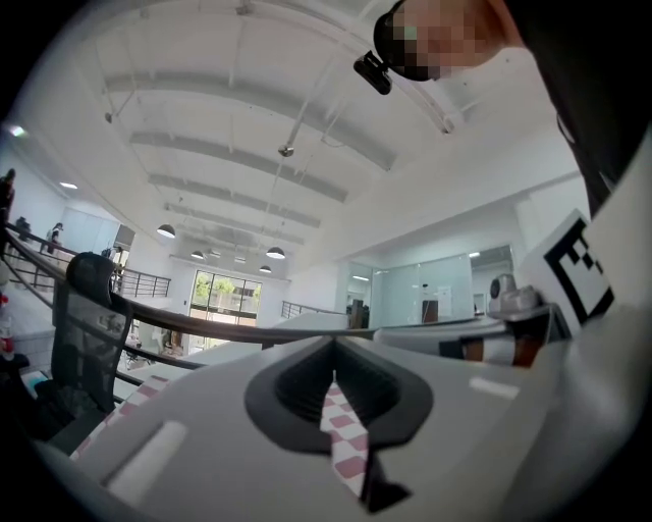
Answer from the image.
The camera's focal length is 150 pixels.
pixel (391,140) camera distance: 2.02 m
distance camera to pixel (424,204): 1.89 m
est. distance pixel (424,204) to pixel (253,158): 3.29 m
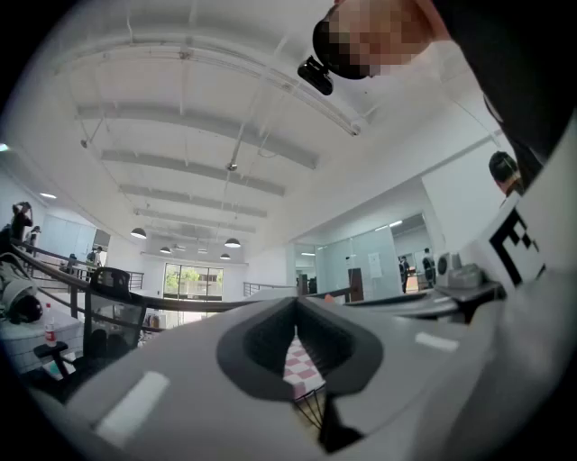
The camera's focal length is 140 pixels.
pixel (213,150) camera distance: 2.50 m
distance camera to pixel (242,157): 2.77 m
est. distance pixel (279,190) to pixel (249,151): 1.57 m
